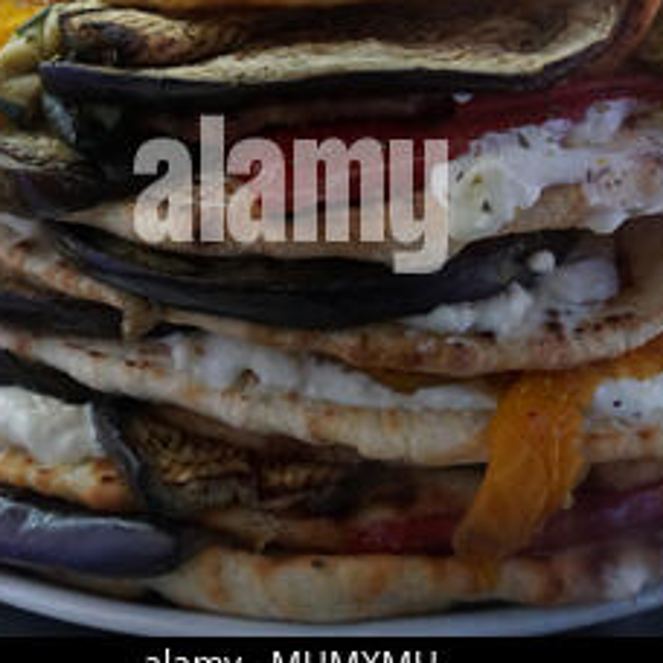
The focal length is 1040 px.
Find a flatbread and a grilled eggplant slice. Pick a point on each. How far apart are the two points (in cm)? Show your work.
Flatbread: at (426, 420), depth ≈ 23.6 cm
Grilled eggplant slice: at (338, 45), depth ≈ 22.7 cm
Difference in the image plane ≈ 8.6 cm
Depth difference = 23.6 - 22.7 = 0.9 cm
Total distance = √(difference in the image plane² + depth difference²) = √(8.6² + 0.9²) = 8.6 cm
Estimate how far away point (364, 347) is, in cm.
23.2
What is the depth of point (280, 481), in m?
0.244
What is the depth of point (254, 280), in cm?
23.0
